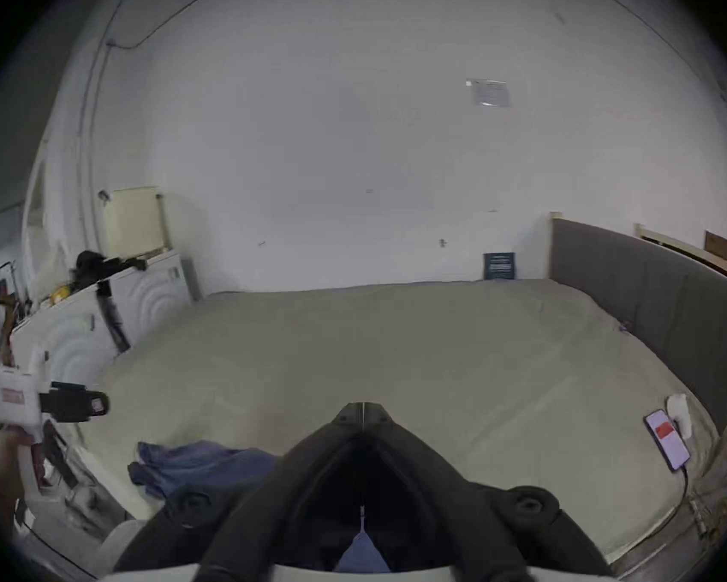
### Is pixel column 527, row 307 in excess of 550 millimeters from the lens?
Yes

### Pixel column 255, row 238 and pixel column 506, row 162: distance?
About 1399 millimeters

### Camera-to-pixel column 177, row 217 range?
About 1323 millimeters

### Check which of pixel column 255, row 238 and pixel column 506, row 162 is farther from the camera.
Pixel column 255, row 238

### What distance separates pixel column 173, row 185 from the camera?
About 1245 millimeters

